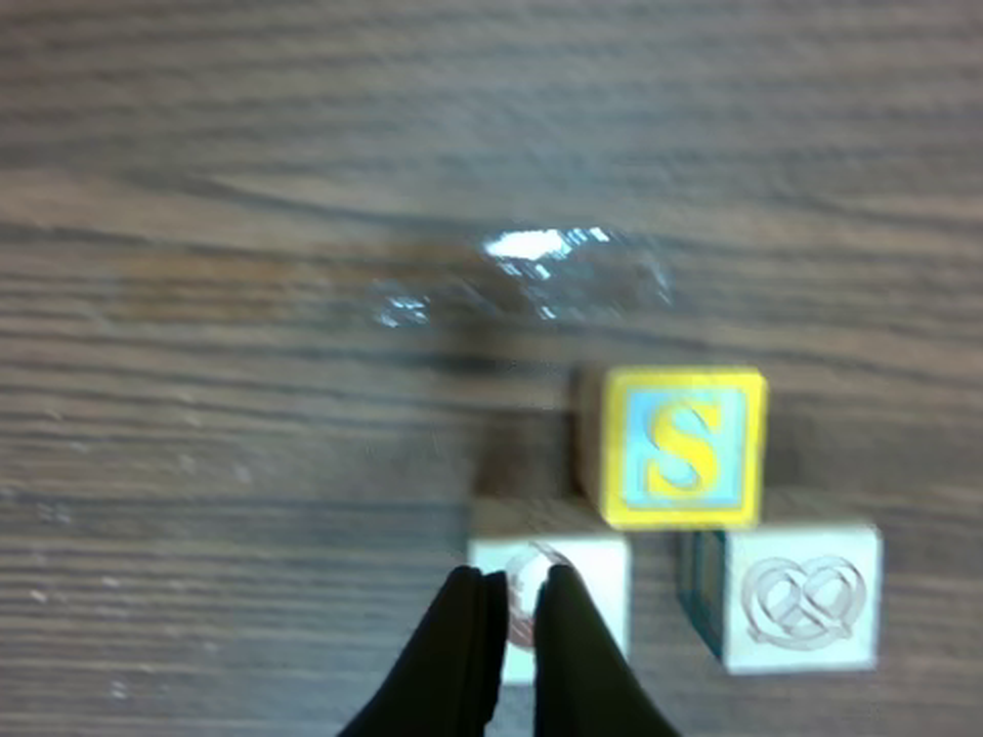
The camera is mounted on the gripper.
Calling sorted(objects, key=lambda o: o.y) on pixel coordinates with y pointing down, which is last, the cyan cube at pixel 670,432 or the white pretzel cube at pixel 779,582?

The white pretzel cube

If a waterline drawn on the image rose steadily from its bottom edge, which of the cyan cube at pixel 670,432 or the white pretzel cube at pixel 779,582 would it reach first?

The white pretzel cube

